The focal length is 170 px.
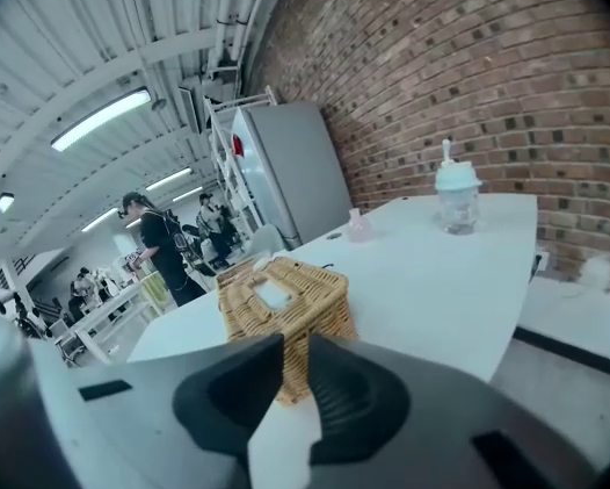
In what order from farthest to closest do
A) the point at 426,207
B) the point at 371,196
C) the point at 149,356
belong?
the point at 371,196
the point at 426,207
the point at 149,356

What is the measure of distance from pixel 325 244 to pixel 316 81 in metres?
1.264

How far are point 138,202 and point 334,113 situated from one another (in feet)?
6.030

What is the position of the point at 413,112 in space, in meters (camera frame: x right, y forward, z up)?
(0.536, 0.664, 0.641)

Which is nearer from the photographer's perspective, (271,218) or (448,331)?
(448,331)

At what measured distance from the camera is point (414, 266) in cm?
31.9

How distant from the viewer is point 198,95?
1.685 meters

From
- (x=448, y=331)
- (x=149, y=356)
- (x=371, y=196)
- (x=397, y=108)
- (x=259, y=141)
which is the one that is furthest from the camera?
(x=371, y=196)

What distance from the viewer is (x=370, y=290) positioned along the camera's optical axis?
309mm

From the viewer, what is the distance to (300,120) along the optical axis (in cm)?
101.3

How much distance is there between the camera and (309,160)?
1.069m

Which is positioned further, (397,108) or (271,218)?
(271,218)

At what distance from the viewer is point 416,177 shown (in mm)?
825

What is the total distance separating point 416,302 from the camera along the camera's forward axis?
0.240 metres

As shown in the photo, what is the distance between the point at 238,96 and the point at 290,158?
79.58 inches

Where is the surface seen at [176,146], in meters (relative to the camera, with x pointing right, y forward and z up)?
(-2.791, 3.004, 2.162)

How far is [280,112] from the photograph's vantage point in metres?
0.944

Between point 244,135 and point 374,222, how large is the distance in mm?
915

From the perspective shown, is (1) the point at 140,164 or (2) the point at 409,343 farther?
(1) the point at 140,164

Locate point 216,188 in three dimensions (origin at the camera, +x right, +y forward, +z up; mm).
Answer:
(-2303, 4135, 1463)

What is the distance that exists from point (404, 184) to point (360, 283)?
0.844 m

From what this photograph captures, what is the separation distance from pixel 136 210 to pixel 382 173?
205.8 centimetres

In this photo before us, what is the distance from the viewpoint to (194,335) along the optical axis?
35.0 centimetres
